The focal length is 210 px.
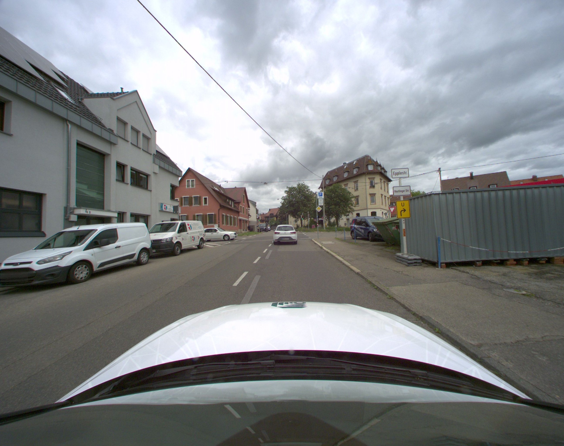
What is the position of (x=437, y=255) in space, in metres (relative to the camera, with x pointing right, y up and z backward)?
(4.35, -0.96, -6.09)

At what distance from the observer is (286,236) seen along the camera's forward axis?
47.5 ft

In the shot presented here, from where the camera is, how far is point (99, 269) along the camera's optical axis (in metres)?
6.91

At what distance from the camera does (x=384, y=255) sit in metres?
8.68

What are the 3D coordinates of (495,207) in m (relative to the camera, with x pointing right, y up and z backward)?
(6.05, 0.41, -6.09)

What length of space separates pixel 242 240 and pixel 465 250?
17211mm

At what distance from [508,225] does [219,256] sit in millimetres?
10645

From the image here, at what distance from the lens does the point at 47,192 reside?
9.08 metres

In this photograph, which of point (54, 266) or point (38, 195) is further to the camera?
point (38, 195)

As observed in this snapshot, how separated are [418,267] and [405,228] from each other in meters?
1.78

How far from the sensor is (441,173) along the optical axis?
33651mm

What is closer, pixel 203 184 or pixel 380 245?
pixel 380 245

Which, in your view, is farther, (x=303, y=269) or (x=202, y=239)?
(x=202, y=239)

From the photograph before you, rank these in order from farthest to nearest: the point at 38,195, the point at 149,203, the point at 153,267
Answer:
the point at 149,203, the point at 38,195, the point at 153,267

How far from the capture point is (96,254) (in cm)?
683

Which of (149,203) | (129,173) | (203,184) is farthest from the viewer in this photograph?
(203,184)

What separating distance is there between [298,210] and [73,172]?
3820 cm

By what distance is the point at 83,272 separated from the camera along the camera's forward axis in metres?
6.42

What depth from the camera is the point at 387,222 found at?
10934 millimetres

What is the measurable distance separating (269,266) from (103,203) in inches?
447

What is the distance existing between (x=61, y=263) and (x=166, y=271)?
260cm

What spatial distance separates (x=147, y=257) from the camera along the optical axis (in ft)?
30.4

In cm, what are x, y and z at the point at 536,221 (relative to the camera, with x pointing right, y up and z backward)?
(723, 1, -610)
